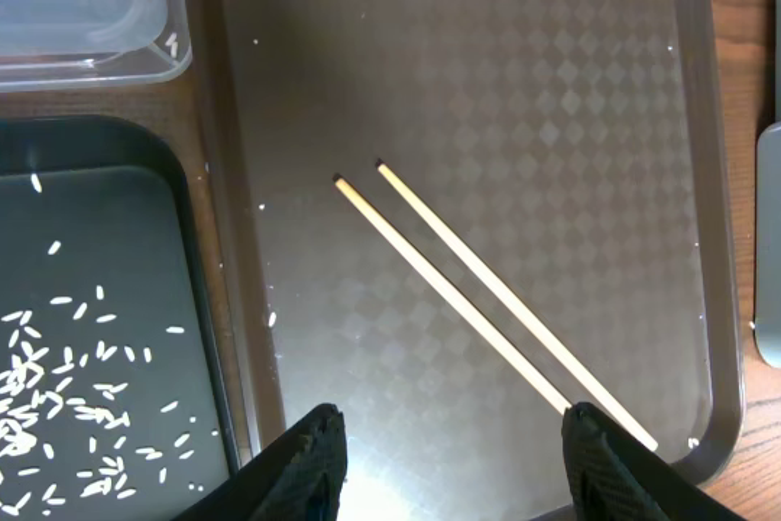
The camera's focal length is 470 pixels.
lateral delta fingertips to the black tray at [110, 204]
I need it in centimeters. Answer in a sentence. Measured left/right from the fingertips, the black tray at [110, 204] sits 13.8 cm to the left.
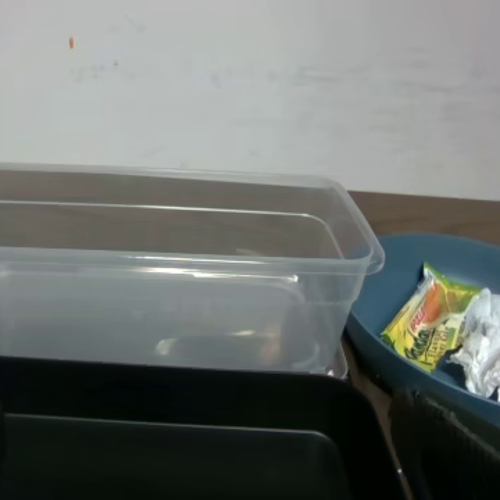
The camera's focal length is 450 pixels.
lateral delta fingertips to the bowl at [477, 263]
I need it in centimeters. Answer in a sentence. Measured left/right from the fingertips, the bowl at [477, 263] sits 24.9 cm to the right.
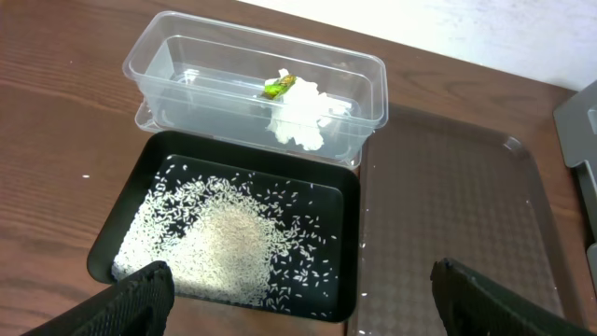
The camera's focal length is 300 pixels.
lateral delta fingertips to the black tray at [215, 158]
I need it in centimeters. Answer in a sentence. Measured left/right from the fingertips, the black tray at [215, 158] sits 11.4 cm to the left.
